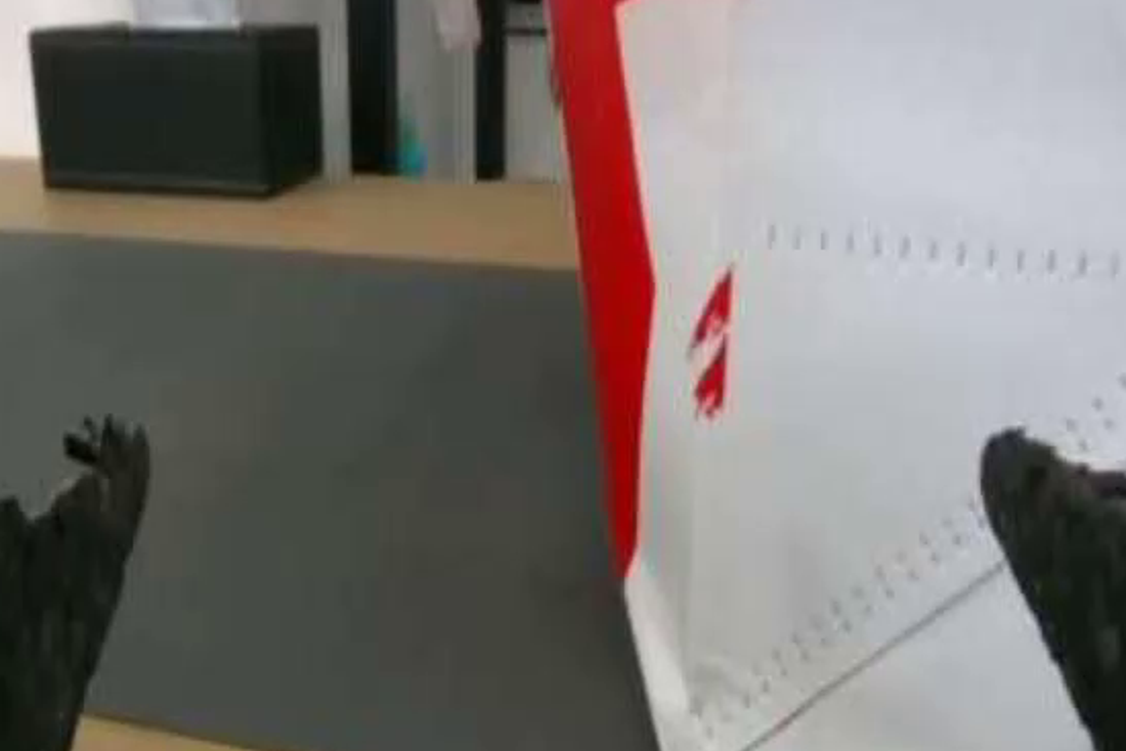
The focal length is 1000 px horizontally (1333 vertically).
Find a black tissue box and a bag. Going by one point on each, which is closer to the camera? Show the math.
Black tissue box: pixel (146, 107), depth ≈ 79.0 cm
Bag: pixel (1012, 60), depth ≈ 19.1 cm
Depths: 19.1 < 79.0
Closer to the camera: bag
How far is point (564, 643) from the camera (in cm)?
31.3
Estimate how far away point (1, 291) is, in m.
0.59
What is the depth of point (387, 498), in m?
0.38
